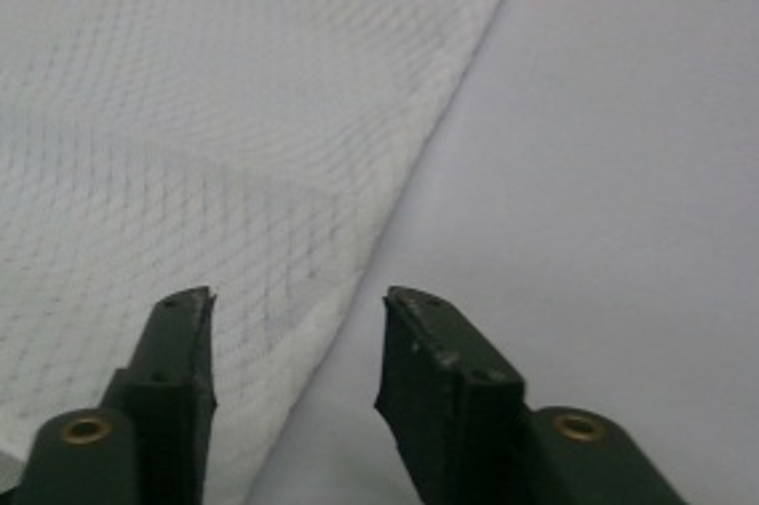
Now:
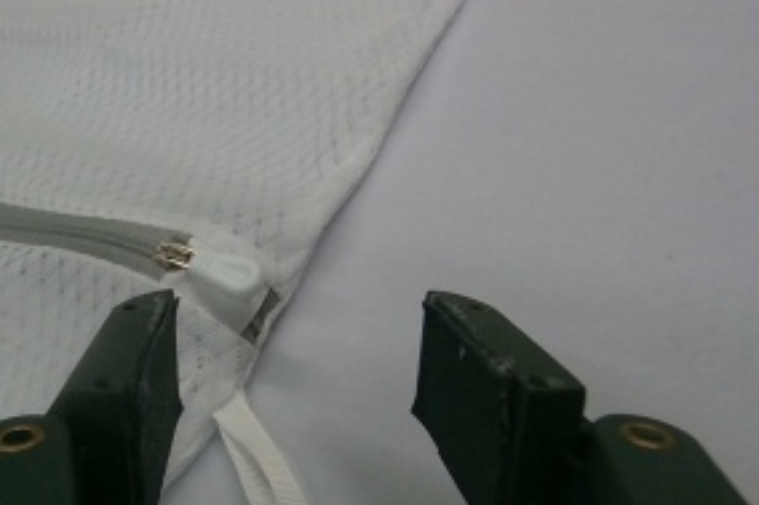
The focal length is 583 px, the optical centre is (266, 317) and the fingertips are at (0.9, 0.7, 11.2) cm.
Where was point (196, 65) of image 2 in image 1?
[117, 142]
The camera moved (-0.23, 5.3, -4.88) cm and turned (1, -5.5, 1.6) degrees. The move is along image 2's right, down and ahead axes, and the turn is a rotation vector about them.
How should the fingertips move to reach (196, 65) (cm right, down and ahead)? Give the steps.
Match in image 1: (117, 142)
Lens distortion: small
With the camera's turn undone = (117, 142) rotated by (-1, 5.5, -1.6) degrees = (171, 160)
Parallax in y = 160 − 65 = 95 px
Pixels from centre = 160 − 317 = -157 px
Depth = (focal length × move down − pixels from centre × move ahead) / parallax = (583 × 5.3 − (-157) × (-4.88)) / 95 = (3089.9 − 766.16) / 95 = 2323.74 / 95 = 24.5 cm
Right of the camera = (x − centre x) × depth / focal length = (196 − 266) × 24.5 / 583 = -2.9 cm
Down from the camera = (y − centre y) × depth / focal length = (65 − 317) × 24.5 / 583 = -10.6 cm
From the fingertips = (right, down, depth) − fingertips = (-2.9, -10.6, 24.5) − (0.9, 0.7, 11.2) = (-3.8, -11.3, 13.3) cm
Between the fingers? no
